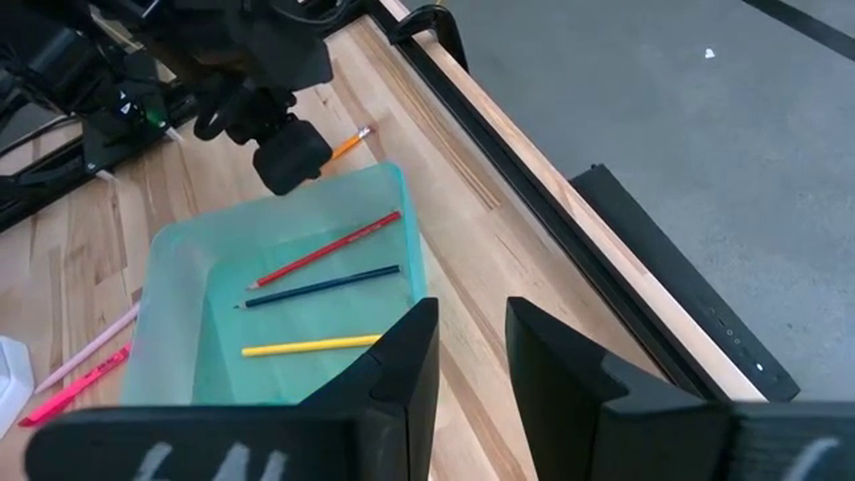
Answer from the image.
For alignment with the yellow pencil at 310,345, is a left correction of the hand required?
yes
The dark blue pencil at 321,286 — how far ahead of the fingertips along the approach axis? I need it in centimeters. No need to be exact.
For the fingertips to be even with the dark blue pencil at 321,286, the arm must advance 29 centimeters.
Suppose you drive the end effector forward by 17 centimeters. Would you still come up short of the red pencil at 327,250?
yes
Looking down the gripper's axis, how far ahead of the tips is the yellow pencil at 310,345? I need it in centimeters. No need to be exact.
Measured along the approach axis, the fingertips are short of the yellow pencil at 310,345 by 24 centimeters.
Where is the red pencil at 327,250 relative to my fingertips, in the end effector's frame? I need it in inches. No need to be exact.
The hand-frame displacement from the fingertips to the red pencil at 327,250 is 5 inches left, 4 inches down and 12 inches forward.
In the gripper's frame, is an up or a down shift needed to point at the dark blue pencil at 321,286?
In gripper coordinates, pointing straight at the dark blue pencil at 321,286 requires the gripper to move down.
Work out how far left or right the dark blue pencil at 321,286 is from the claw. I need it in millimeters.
The horizontal offset in the image from the tool tip to the dark blue pencil at 321,286 is 124 millimeters left.
